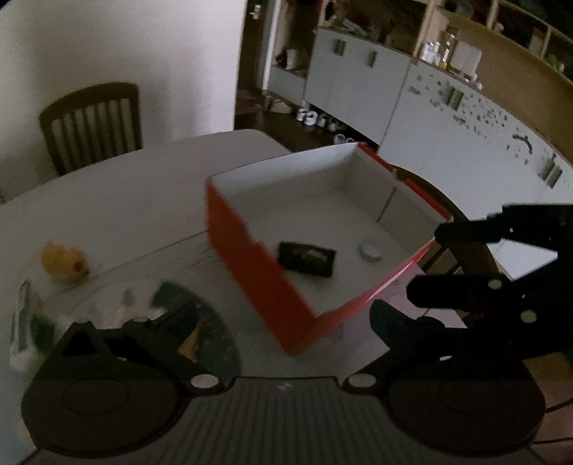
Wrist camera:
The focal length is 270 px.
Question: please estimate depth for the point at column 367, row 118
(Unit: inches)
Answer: 76.7 in.

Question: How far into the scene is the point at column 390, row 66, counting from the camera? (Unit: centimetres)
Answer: 156.3 cm.

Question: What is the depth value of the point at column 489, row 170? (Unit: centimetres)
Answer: 133.0 cm.

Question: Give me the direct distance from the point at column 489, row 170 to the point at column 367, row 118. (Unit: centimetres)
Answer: 104.9 cm.

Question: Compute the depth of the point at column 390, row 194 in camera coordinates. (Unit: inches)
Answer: 16.1 in.

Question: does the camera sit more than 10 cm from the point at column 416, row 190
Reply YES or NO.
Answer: YES.

